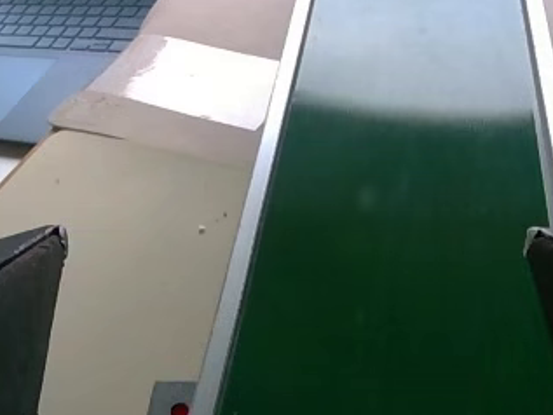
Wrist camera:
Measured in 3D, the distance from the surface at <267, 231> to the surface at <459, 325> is 5.7cm.
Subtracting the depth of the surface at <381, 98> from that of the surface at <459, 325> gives -6.3cm.
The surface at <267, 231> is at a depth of 18.7cm.
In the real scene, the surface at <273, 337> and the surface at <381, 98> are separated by 9.4cm, point to point.
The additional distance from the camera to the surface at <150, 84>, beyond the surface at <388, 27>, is 11.5cm.
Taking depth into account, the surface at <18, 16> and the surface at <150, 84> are 32.5cm apart.
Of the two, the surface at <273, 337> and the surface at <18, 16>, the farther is the surface at <18, 16>.
